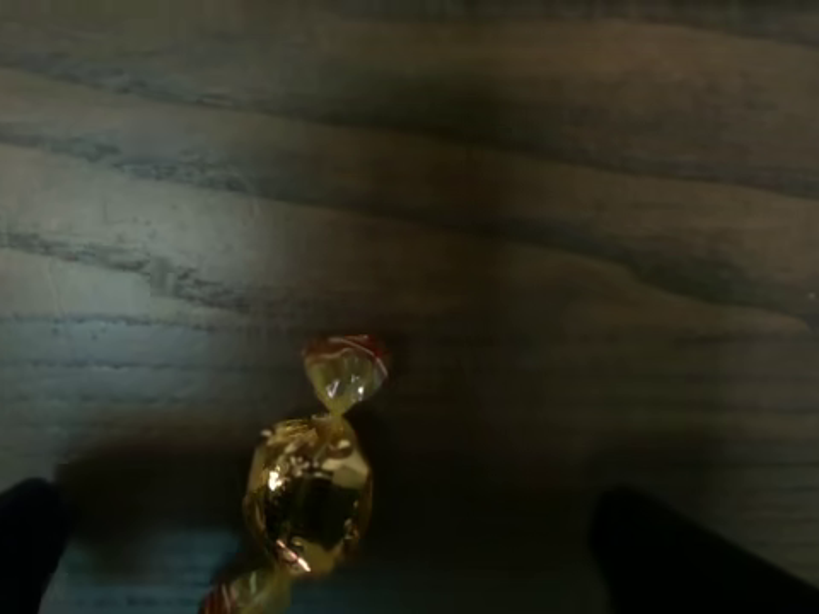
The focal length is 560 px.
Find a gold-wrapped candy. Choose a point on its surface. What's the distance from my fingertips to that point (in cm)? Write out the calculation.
Where the fingertips would meet: pixel (339, 484), depth: about 9.9 cm
Gold-wrapped candy: pixel (309, 486), depth: about 9.1 cm
Forward = object depth - fingertip depth = 9.1 - 9.9 = -0.8 cm
Right of the fingertips: about -0.5 cm
Down from the fingertips: about -0.2 cm
Straight-line distance = sqrt(forward^2 + right^2 + down^2) = sqrt((-0.8)^2 + (-0.5)^2 + (-0.2)^2) = 1.0 cm
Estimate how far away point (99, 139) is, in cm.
9.6
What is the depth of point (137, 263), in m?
0.098
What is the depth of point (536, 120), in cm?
9.7
